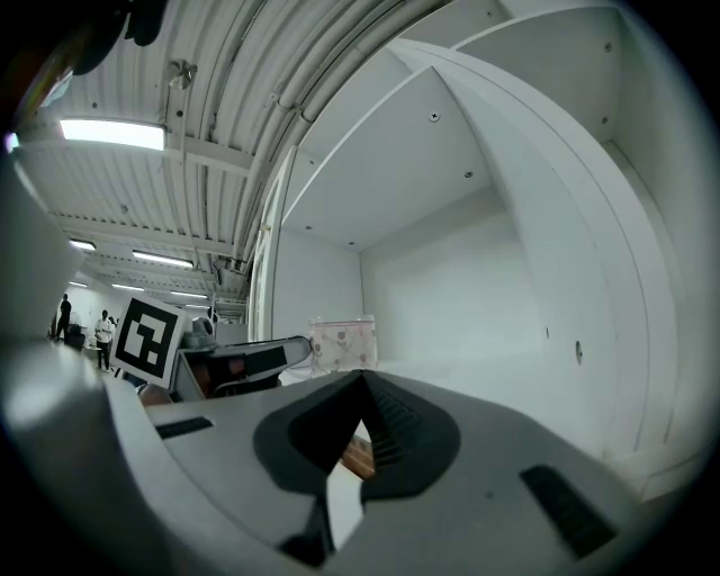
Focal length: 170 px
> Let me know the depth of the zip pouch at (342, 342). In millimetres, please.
194 mm
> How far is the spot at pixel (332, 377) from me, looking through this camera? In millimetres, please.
101 mm
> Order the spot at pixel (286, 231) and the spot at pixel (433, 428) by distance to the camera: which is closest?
The spot at pixel (433, 428)
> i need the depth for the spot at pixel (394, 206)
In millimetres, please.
323 mm
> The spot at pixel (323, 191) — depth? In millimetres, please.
273 mm
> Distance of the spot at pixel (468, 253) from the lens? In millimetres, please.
281 mm
